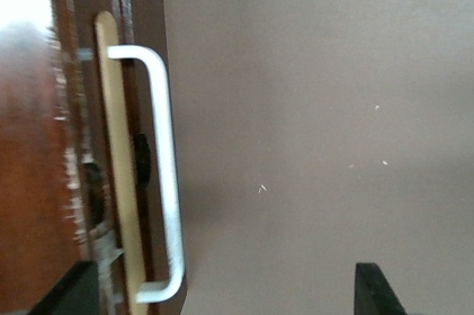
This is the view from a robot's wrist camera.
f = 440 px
> From the fingertips, how would one move along the gripper's axes to arrive at the handle at x=158, y=290? Answer in centimeters. A rough figure will do.
5 cm to the left, 6 cm down and 11 cm forward.
